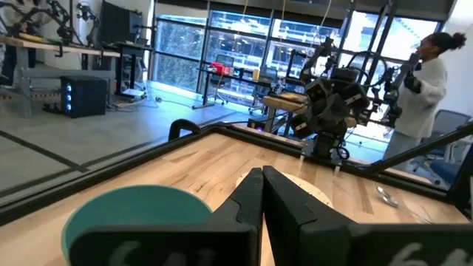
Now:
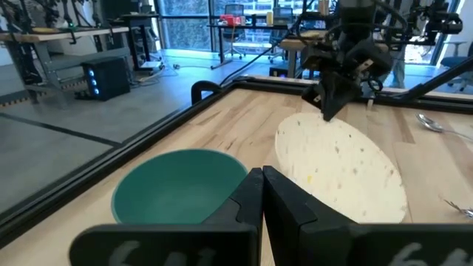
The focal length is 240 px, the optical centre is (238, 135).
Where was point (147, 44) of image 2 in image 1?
[134, 73]
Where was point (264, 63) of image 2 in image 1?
[244, 113]
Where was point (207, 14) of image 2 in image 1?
[199, 58]
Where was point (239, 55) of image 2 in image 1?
[222, 101]
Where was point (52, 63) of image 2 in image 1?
[29, 70]
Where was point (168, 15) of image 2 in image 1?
[162, 52]
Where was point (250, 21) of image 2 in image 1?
[237, 73]
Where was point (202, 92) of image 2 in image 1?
[181, 130]
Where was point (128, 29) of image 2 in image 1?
[120, 55]
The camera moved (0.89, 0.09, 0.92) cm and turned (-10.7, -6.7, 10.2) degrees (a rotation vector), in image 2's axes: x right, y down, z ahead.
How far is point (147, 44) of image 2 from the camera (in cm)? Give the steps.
In image 1: (134, 73)
Lens distortion: small
Corrected for the turn = (134, 73) rotated by (10.7, 6.7, -10.2) degrees = (147, 44)
Shift in x = 147 - 147 = 0 px, too small to triangulate
Depth by eye: about 427.3 cm
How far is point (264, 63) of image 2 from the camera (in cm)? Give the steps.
In image 1: (244, 113)
Lens distortion: small
Corrected for the turn = (244, 113) rotated by (10.7, 6.7, -10.2) degrees = (265, 63)
Shift in x = 265 - 264 = 1 px, too small to triangulate
Depth by eye: about 416.1 cm
